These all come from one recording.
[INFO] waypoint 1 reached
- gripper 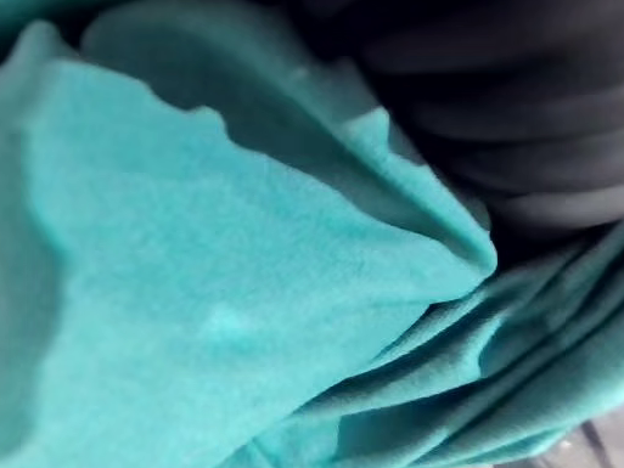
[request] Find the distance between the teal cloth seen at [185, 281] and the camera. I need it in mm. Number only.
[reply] 59
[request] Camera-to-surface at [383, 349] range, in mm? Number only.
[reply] 71
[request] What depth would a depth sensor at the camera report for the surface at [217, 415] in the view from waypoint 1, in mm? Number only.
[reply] 67
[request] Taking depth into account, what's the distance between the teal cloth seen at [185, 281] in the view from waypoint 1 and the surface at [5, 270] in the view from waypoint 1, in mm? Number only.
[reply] 26
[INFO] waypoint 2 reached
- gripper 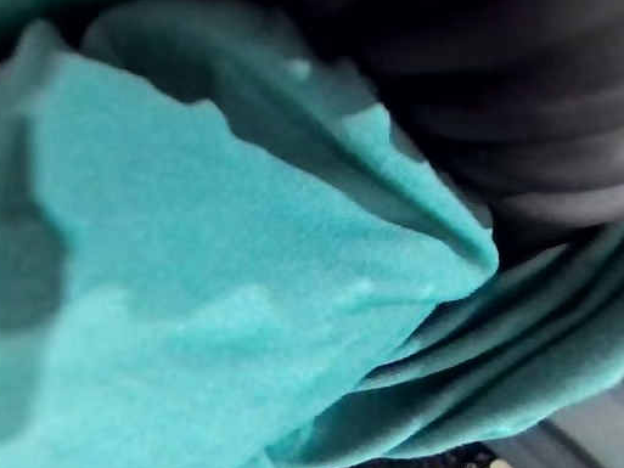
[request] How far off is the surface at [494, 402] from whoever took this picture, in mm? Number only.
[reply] 73
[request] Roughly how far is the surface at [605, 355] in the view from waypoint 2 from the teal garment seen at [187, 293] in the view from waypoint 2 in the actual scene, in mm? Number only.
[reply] 76
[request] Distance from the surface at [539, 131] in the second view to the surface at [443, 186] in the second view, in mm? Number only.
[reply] 18
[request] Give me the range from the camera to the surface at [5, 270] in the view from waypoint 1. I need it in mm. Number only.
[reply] 59
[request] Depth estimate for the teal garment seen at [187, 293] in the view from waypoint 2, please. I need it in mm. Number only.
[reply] 60
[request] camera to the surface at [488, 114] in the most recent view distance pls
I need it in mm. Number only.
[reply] 60
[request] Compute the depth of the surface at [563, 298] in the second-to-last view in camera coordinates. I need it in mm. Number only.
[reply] 65
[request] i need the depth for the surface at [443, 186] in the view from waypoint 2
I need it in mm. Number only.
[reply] 64
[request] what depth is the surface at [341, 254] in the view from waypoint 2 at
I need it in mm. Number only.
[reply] 60
